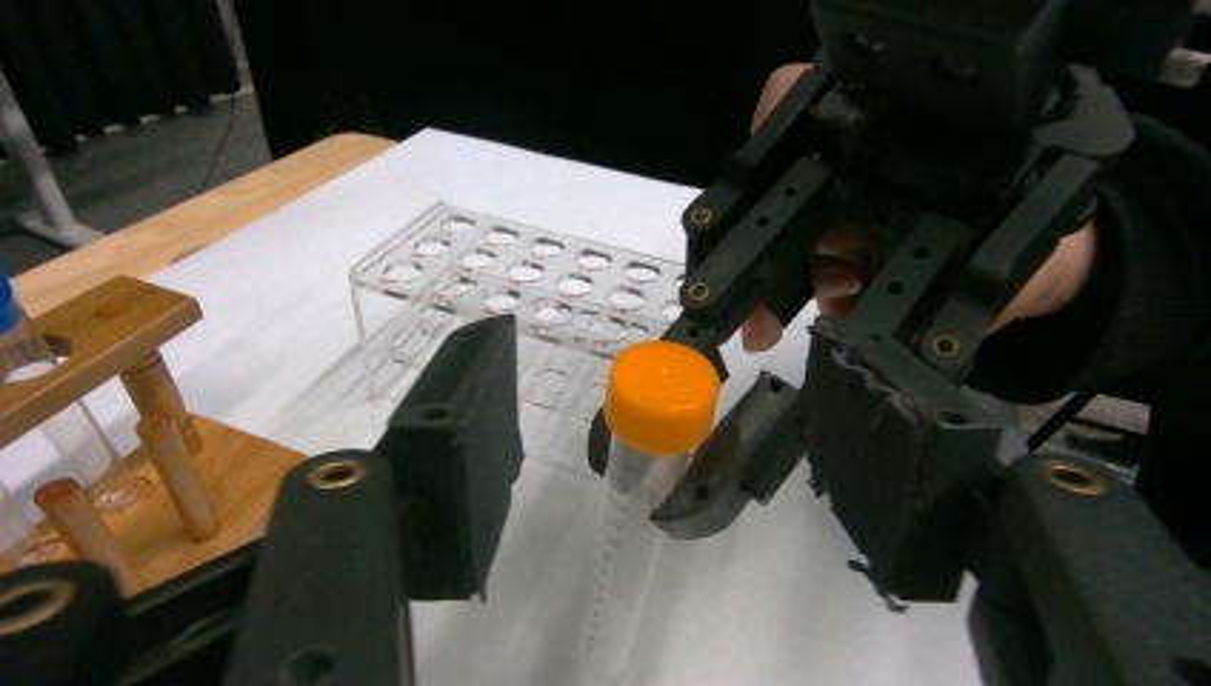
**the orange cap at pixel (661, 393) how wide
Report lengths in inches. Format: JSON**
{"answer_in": 0.8}

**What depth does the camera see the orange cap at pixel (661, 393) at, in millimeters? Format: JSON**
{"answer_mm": 111}

